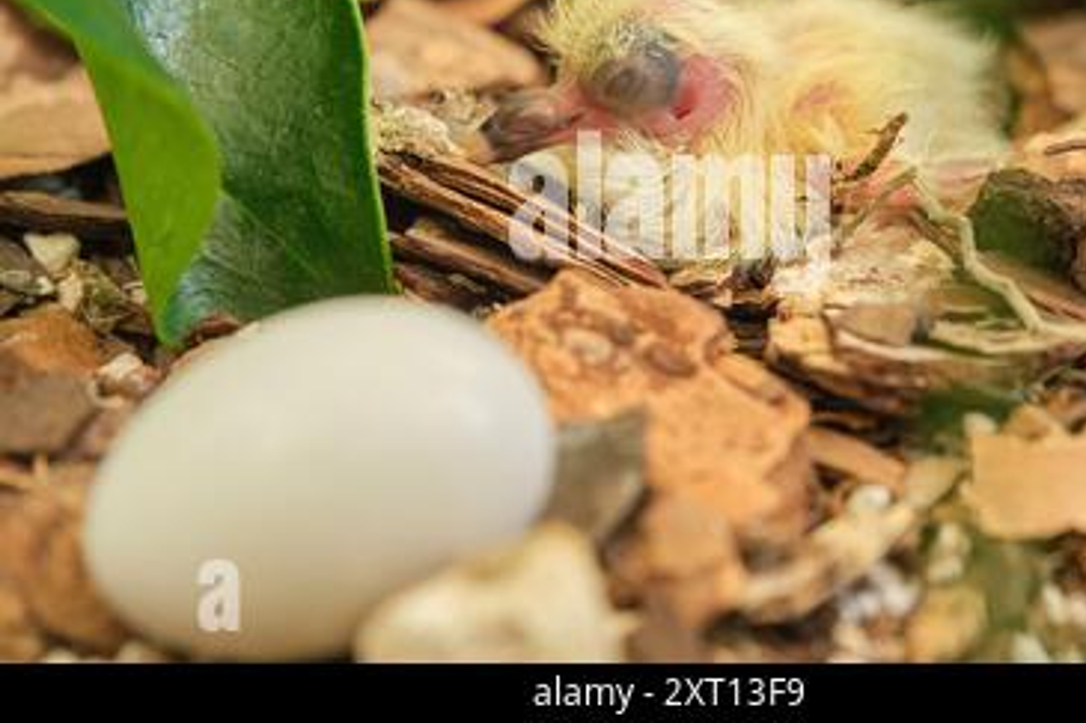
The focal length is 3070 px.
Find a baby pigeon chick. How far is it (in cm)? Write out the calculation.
Location: (751, 75)
Opposite edges: (507, 99), (995, 87)
Apparent size = √((995 − 507)² + (99 − 87)²) = 488 px
Physical size ≈ 5.0 cm
Distance = focal length × physical size / apparent size = 3070 × 5.0 / 488 = 31.5 cm
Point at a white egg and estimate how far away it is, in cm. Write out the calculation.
Location: (316, 477)
Opposite edges: (96, 578), (531, 382)
Apparent size = √((531 − 96)² + (578 − 382)²) = 477 px
Physical size ≈ 3.7 cm
Distance = focal length × physical size / apparent size = 3070 × 3.7 / 477 = 23.8 cm
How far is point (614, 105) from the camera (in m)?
0.31
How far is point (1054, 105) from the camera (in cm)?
34.6
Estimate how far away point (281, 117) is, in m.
0.28
